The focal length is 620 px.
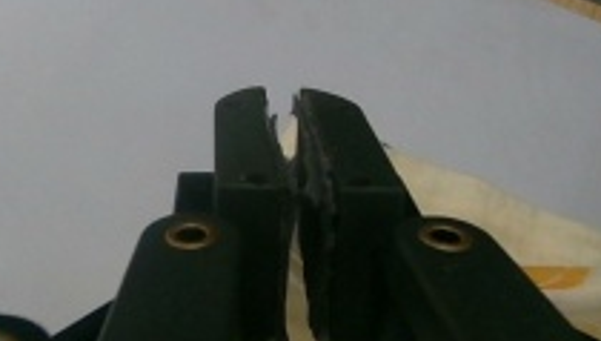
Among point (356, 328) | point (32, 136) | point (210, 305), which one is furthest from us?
point (32, 136)

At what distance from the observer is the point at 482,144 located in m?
0.212

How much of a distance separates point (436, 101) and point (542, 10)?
0.240 ft

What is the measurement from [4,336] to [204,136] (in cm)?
13.7

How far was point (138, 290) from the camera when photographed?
0.065 m

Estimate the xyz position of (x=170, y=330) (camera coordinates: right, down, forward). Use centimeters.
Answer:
(-1.3, 1.6, 6.0)

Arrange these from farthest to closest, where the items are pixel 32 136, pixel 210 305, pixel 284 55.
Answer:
pixel 284 55
pixel 32 136
pixel 210 305

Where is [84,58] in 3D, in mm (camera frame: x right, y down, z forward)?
(-73, -38, 202)

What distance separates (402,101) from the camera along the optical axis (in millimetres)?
216

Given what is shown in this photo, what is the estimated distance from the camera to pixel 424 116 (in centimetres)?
21.4

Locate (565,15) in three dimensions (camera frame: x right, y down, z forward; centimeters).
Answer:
(10.4, -6.1, 25.5)

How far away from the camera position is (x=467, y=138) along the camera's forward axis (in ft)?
0.694

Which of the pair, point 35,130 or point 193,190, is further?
point 35,130

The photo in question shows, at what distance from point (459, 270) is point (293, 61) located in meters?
0.155

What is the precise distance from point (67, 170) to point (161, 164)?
1.10 inches

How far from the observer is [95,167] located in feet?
0.593

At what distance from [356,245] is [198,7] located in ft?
0.537

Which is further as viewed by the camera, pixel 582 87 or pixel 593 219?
pixel 582 87

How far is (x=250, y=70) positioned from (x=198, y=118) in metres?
0.028

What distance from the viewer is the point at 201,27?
219 millimetres

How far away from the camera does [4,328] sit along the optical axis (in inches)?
2.42

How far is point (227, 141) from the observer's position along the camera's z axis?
9.4cm
